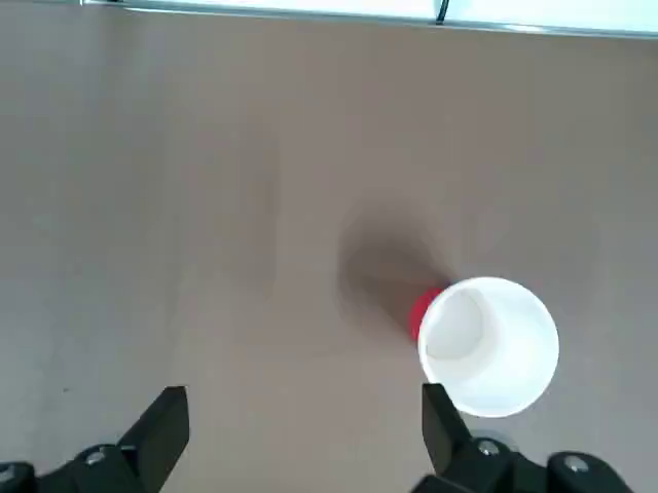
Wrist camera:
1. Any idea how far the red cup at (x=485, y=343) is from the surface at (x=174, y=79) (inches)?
12.0 inches.
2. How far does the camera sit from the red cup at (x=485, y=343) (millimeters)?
275 millimeters.
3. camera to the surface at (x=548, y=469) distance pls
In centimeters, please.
9.4 centimeters.
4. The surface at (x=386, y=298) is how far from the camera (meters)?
0.299 meters.
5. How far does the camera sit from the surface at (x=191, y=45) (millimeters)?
308 millimeters.
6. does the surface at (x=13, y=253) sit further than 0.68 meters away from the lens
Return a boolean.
False
